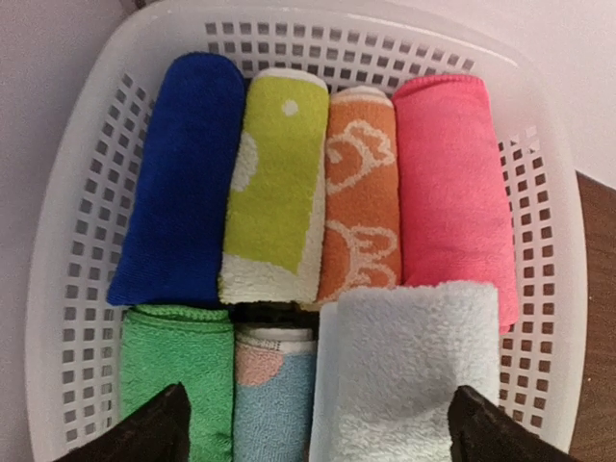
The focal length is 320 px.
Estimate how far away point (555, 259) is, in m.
0.138
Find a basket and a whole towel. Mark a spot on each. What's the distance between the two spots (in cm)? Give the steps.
Basket: at (379, 47), depth: about 16.6 cm
Whole towel: at (276, 196), depth: about 15.8 cm
Offset across the image: about 10.9 cm
Depth offset = 16.6 - 15.8 = 0.8 cm
Distance = sqrt(offset across the image^2 + depth offset^2) = sqrt(10.9^2 + 0.8^2) = 10.9 cm
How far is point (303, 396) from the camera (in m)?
0.151
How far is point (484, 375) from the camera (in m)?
0.096
